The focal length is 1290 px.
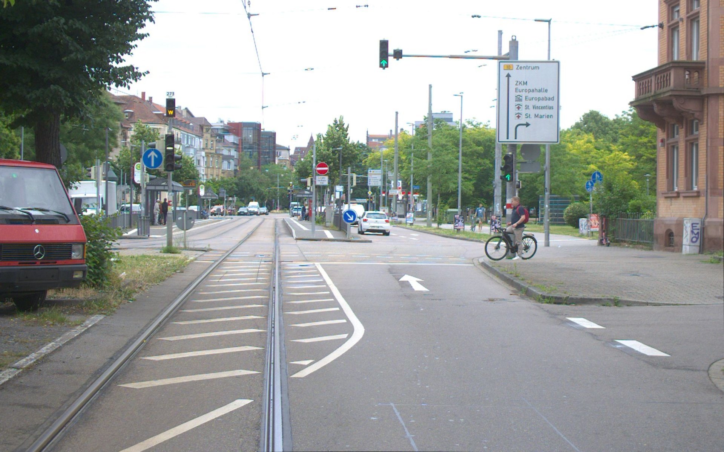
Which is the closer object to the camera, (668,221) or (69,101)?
(69,101)

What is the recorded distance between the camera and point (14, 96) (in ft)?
58.3

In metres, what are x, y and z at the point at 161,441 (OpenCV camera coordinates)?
(-1.28, 1.41, 8.33)

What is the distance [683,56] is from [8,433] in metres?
35.4

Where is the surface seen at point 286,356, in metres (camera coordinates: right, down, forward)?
(-0.74, 1.35, 12.94)

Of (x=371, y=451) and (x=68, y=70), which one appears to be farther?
(x=68, y=70)

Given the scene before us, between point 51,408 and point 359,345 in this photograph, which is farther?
point 359,345

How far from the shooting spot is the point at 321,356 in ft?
42.4

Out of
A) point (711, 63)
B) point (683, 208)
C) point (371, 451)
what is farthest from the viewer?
point (683, 208)

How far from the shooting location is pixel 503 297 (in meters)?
21.6

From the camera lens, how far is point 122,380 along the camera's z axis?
11.1m

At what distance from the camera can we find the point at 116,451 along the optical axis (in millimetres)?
7942

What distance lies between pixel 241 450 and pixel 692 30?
34.1 m

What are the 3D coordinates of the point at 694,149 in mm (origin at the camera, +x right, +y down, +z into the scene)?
(10185, -2176, 39357)

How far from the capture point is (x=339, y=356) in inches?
506

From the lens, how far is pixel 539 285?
22.8m

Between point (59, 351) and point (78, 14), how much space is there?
23.6 feet

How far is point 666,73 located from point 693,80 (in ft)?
6.07

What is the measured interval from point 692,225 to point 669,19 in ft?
23.5

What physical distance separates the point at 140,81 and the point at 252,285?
5.62 metres

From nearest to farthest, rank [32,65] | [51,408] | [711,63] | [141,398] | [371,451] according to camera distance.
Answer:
[371,451] < [51,408] < [141,398] < [32,65] < [711,63]

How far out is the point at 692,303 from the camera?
20182 mm

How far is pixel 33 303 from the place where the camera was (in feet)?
55.7
